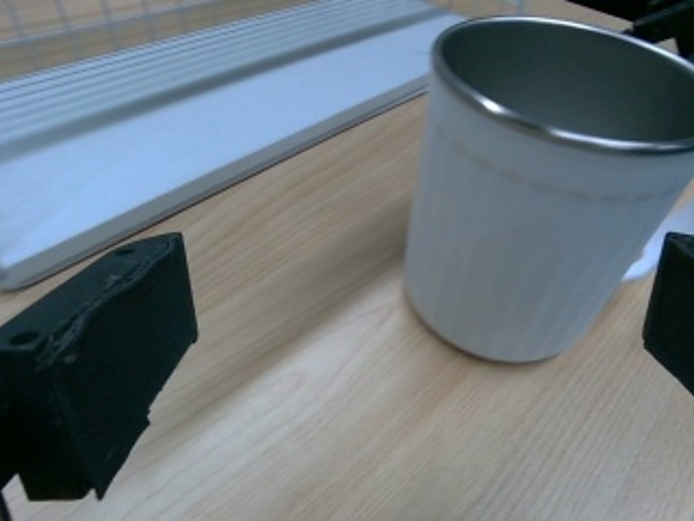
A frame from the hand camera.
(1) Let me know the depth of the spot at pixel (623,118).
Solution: ~16.5 cm
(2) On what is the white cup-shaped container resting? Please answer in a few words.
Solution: On the table surface
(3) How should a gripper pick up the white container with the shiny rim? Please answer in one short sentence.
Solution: Grasp it gently by opposite sides and keep it upright while lifting.
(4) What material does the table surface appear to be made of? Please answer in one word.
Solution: Wood
